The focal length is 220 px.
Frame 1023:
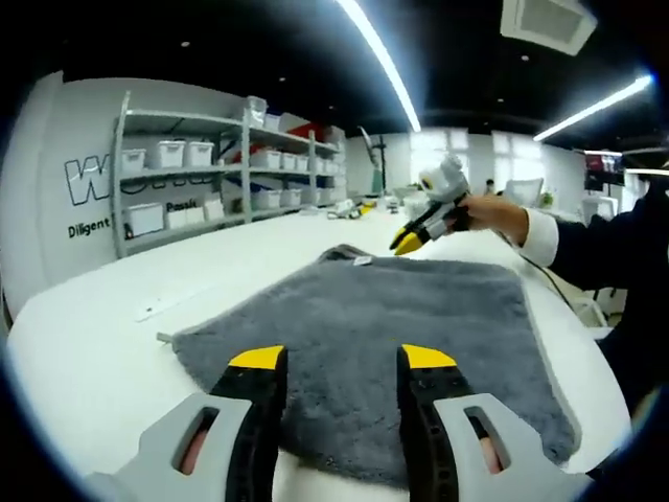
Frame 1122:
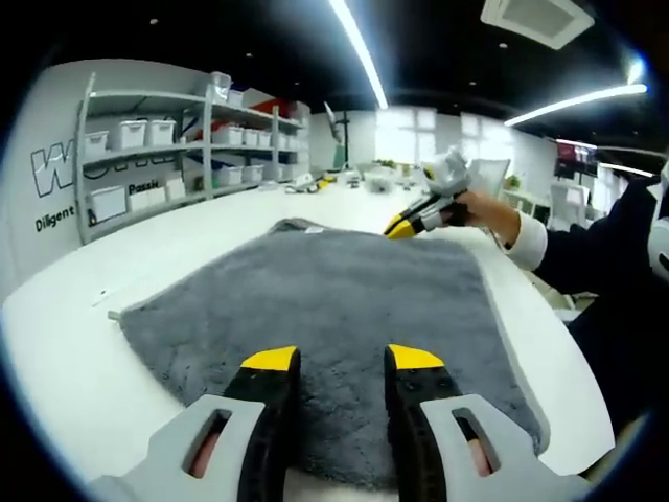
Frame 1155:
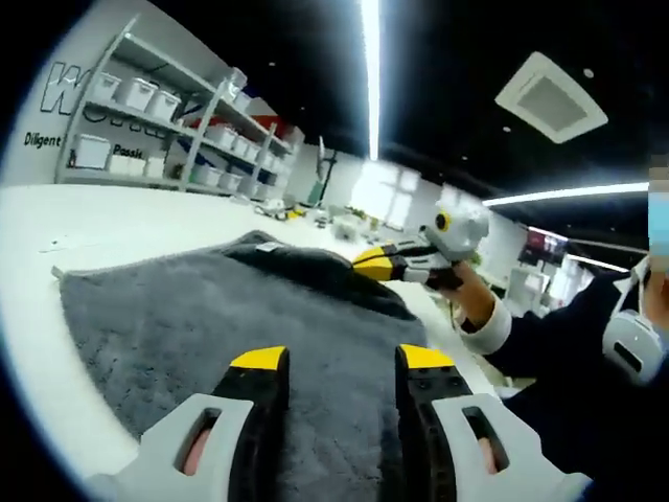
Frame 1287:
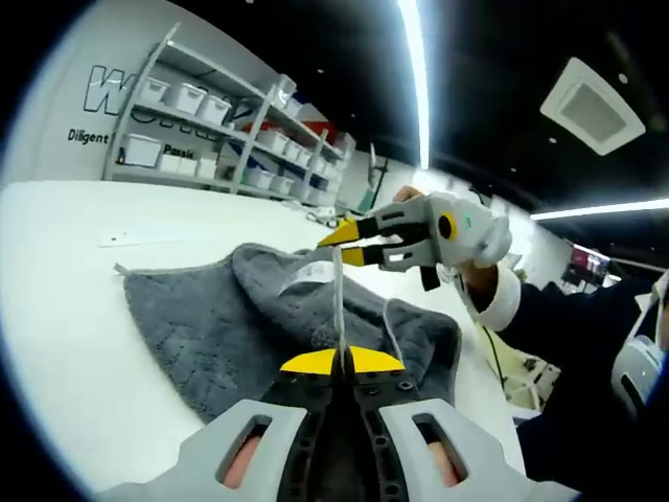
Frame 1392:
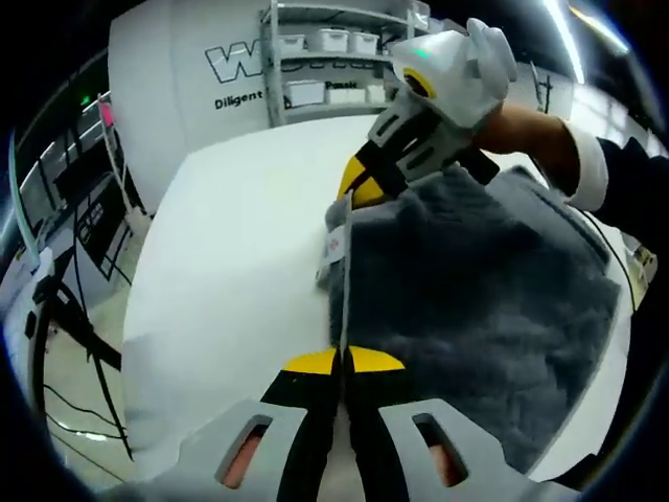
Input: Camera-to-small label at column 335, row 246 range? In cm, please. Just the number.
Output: 19
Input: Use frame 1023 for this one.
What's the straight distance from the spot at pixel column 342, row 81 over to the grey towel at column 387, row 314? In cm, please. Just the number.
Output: 399
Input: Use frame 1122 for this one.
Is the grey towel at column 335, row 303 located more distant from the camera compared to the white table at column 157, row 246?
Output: no
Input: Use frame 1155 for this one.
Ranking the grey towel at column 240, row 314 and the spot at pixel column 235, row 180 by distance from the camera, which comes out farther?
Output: spot at pixel column 235, row 180
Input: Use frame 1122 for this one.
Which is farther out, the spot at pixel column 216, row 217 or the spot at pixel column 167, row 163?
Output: spot at pixel column 167, row 163
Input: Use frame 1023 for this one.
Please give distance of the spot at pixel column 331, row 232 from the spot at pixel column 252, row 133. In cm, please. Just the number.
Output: 260
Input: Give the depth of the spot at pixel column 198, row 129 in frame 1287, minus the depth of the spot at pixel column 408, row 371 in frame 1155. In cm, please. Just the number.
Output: 194
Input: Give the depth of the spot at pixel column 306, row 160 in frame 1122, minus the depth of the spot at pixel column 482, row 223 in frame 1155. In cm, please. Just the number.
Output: 472
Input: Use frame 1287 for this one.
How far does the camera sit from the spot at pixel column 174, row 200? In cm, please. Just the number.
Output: 56
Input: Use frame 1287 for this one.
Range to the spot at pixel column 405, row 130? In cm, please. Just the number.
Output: 410
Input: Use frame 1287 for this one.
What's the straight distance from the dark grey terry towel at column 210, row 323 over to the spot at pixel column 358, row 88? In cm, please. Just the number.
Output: 398
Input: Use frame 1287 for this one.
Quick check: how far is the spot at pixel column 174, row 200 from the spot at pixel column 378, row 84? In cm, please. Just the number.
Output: 340
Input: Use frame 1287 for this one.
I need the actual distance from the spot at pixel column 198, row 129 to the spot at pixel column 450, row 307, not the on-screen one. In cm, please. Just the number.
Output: 301
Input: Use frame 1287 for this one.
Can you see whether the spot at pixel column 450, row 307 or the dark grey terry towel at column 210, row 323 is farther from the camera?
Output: spot at pixel column 450, row 307
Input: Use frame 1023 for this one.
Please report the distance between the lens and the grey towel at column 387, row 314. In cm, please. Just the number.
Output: 23
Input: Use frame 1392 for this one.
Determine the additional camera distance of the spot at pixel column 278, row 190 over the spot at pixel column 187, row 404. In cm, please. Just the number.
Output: 23
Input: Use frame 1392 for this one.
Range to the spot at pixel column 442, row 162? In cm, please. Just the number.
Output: 15
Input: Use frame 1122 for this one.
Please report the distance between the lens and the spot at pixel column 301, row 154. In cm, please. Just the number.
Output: 464
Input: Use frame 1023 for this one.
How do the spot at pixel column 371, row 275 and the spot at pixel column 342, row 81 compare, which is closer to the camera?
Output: spot at pixel column 371, row 275
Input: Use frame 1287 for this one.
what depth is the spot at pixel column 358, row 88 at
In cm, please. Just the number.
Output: 299
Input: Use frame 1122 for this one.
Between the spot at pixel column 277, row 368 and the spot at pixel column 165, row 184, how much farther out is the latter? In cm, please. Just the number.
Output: 177
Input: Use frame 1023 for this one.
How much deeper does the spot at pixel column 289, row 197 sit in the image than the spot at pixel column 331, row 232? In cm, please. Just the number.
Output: 257
